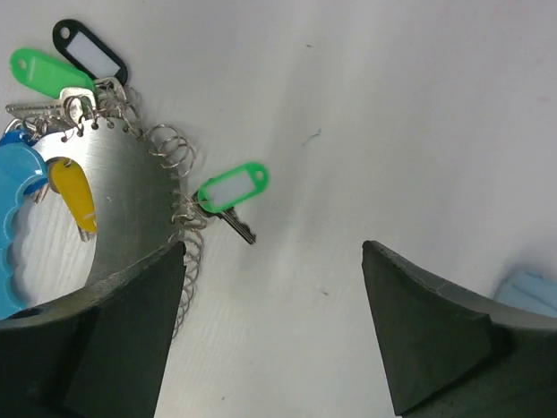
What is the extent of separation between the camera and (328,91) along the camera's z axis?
23.4 centimetres

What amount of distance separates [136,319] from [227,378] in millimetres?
185

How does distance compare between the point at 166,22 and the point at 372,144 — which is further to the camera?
the point at 372,144

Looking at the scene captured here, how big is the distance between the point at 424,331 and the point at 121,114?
0.207 m

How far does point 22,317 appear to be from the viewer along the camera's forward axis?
0.230 feet

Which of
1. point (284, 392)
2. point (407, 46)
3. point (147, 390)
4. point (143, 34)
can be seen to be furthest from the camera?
point (284, 392)

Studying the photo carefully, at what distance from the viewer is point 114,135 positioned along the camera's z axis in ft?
0.664

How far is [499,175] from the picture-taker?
0.260 meters

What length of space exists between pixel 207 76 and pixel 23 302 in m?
0.186

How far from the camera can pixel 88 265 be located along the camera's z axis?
230 mm

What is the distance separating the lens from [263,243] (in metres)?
0.244

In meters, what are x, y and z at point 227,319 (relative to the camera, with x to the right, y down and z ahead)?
(-0.037, 0.078, 0.249)

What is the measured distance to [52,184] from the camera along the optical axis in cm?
21.0

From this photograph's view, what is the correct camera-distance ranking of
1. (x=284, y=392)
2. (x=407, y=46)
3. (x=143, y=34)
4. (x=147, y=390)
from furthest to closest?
(x=284, y=392)
(x=407, y=46)
(x=143, y=34)
(x=147, y=390)

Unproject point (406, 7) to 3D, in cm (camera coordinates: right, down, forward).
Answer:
(8.6, -13.5, 23.2)

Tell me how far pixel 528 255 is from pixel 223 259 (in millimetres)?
239

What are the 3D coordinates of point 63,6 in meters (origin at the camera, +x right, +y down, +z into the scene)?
(-0.128, -0.120, 0.205)

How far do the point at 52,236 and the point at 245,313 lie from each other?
0.453ft

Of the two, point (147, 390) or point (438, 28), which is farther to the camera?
point (438, 28)

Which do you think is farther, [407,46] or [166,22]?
[407,46]

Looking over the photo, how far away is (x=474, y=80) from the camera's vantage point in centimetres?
24.6

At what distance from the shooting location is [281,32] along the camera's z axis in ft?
0.734

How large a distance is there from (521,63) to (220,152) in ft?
0.737
